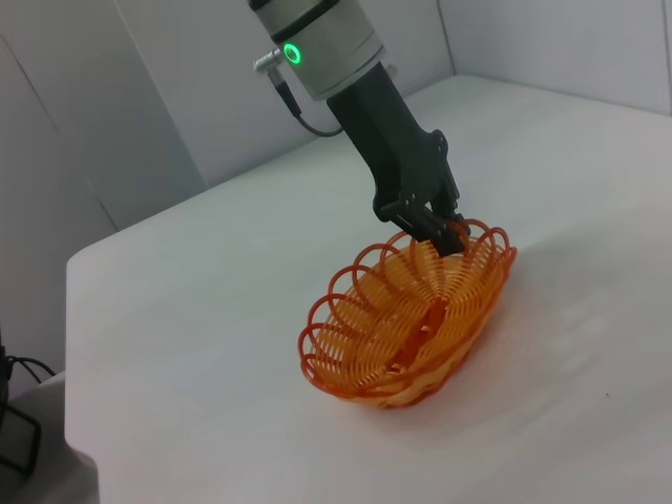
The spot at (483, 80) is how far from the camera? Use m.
0.870
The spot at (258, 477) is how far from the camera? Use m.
0.385
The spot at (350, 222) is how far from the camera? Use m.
0.640
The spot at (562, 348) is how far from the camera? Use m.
0.390
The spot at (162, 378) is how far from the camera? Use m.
0.514
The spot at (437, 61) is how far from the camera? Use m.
0.922
